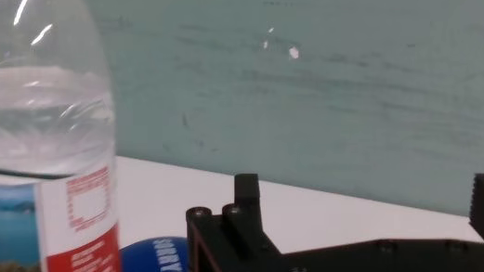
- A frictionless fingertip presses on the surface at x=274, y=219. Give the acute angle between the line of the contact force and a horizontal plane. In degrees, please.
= 90
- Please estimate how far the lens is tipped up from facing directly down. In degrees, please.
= 71
